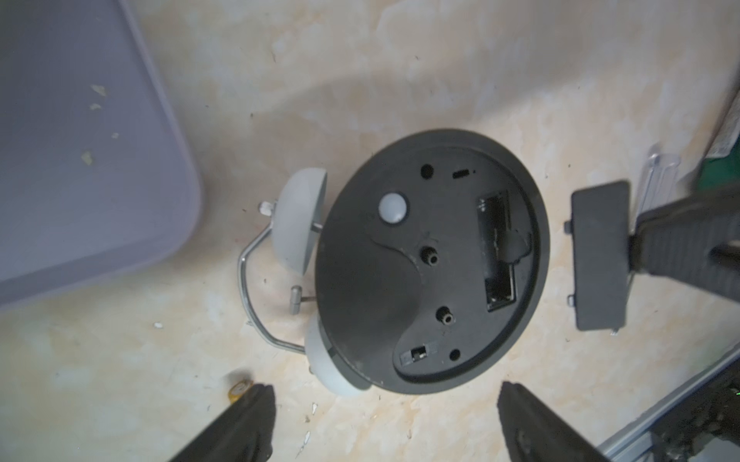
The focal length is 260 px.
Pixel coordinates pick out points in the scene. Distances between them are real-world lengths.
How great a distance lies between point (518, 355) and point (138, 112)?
27.8 centimetres

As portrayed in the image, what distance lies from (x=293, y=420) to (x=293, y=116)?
176 mm

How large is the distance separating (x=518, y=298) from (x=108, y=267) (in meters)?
0.193

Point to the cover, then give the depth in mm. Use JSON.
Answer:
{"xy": [598, 256], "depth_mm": 82}

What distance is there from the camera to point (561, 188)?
0.615ft

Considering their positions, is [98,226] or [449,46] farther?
[449,46]

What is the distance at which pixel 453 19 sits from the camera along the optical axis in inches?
5.75

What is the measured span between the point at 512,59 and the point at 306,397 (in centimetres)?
23.9

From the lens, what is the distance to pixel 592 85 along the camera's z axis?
17.7cm

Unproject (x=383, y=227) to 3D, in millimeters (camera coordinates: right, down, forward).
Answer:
(2, -5, 101)

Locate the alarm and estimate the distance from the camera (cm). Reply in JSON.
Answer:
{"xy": [428, 256], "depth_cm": 10.9}

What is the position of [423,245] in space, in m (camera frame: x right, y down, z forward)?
(0.019, 0.001, 0.107)

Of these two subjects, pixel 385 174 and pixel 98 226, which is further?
pixel 98 226

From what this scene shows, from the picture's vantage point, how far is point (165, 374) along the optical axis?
5.65 inches

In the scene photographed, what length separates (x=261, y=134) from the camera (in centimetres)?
13.3

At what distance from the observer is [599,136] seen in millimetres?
187

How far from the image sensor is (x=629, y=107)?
0.189 m

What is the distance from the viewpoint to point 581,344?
0.226 m

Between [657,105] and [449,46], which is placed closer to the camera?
[449,46]
